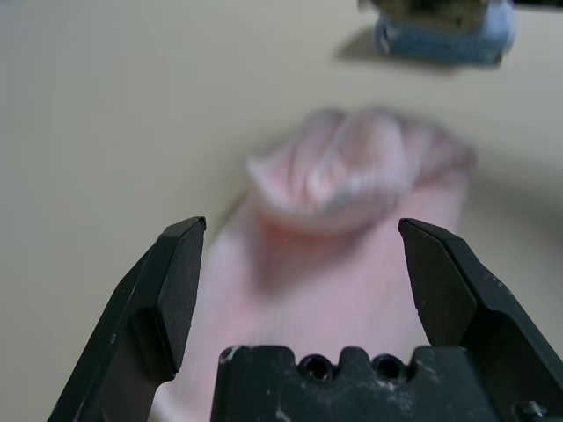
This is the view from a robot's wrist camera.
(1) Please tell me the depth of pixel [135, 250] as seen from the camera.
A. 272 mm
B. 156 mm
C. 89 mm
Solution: A. 272 mm
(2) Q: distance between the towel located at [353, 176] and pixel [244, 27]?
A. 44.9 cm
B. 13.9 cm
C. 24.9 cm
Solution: A. 44.9 cm
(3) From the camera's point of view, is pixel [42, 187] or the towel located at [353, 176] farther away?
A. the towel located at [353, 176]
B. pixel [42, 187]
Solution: B. pixel [42, 187]
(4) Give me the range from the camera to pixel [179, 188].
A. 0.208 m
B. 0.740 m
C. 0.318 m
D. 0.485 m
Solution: C. 0.318 m
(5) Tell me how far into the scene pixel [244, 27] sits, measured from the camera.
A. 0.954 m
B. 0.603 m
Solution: B. 0.603 m
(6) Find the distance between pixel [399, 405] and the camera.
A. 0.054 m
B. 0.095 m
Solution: A. 0.054 m
